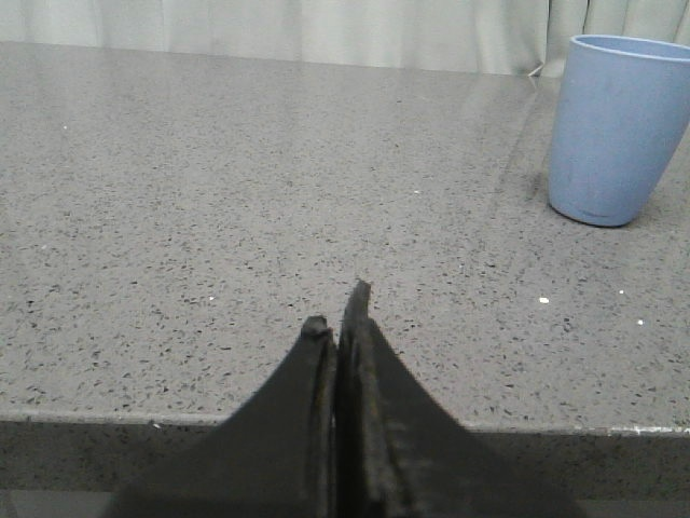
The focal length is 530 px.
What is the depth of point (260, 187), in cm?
36.3
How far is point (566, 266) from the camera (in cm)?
29.4
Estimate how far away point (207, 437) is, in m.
0.07
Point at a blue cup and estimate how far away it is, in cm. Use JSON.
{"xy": [617, 128], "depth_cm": 30.3}
